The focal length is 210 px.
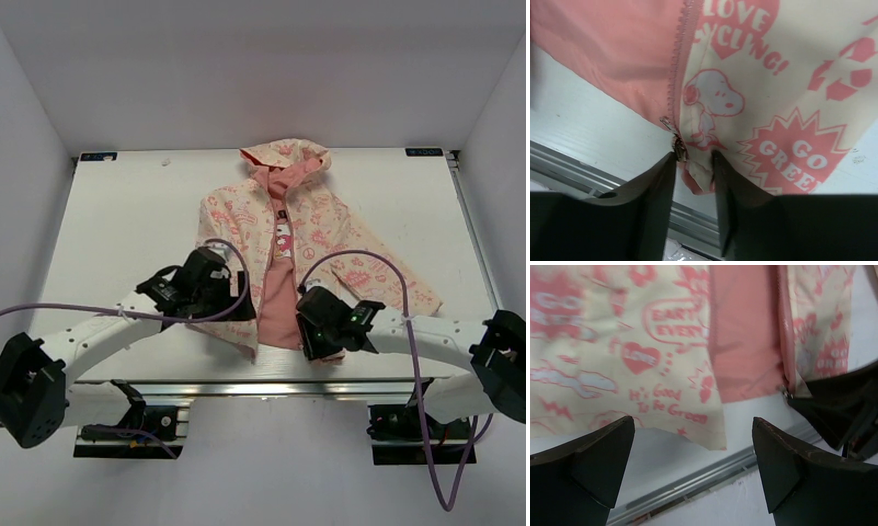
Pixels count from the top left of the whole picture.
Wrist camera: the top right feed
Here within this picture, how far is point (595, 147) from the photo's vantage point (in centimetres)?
16.8

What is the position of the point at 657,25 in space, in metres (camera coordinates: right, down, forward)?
(-0.025, -0.058, 0.113)

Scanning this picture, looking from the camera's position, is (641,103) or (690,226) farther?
(690,226)

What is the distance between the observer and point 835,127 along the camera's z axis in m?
0.113

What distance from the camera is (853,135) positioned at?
4.48 inches

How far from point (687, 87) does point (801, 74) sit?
0.194 ft

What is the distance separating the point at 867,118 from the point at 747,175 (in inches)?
2.78

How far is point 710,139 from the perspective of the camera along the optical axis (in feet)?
0.427

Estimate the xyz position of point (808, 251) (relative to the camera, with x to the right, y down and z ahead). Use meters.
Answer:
(0.014, 0.016, 0.029)

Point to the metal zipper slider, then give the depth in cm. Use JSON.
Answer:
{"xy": [676, 147], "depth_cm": 13.7}

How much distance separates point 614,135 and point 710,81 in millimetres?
88

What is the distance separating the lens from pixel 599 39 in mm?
125

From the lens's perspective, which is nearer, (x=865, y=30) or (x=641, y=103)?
(x=865, y=30)

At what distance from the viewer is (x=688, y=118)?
0.122 meters

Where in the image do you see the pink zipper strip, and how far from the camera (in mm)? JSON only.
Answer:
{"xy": [679, 60], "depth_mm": 114}

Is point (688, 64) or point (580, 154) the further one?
point (580, 154)

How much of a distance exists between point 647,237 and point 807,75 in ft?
0.338

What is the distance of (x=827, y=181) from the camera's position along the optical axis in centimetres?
14.6

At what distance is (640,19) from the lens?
11.3cm
